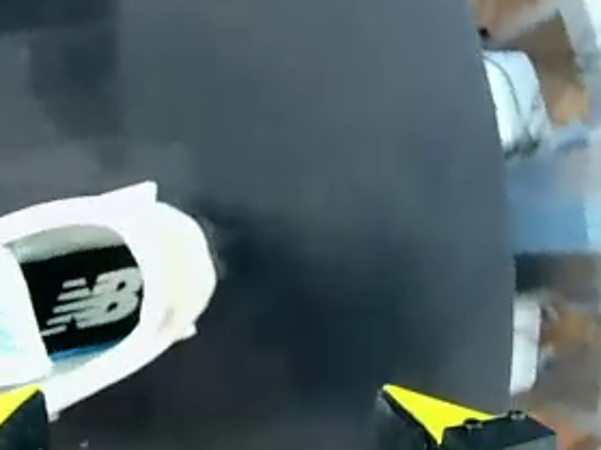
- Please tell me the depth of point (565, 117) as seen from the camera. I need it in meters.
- Approximately 0.97m.
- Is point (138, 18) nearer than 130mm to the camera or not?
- no
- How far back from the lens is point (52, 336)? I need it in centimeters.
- 20cm or so.
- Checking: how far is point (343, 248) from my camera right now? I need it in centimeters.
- That's 30cm.
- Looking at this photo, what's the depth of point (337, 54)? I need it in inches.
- Estimated at 12in.
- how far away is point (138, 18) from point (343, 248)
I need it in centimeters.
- That's roughly 21cm.
